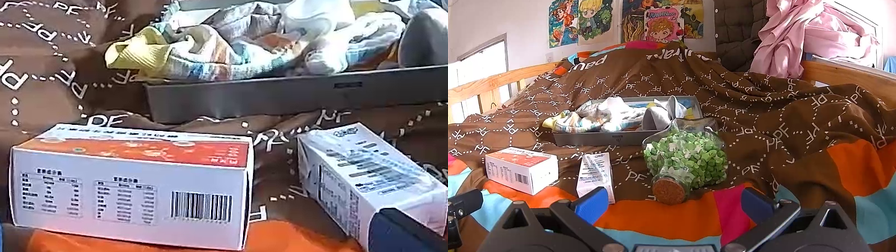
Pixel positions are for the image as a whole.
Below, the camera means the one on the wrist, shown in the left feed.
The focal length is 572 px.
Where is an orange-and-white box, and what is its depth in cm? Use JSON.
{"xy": [132, 186], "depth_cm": 28.7}
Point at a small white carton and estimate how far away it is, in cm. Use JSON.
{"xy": [370, 180], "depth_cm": 32.3}
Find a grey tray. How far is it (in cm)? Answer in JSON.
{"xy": [299, 89], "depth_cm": 46.0}
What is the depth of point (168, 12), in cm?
66.2
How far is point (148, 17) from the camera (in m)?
0.708
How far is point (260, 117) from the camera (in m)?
0.462
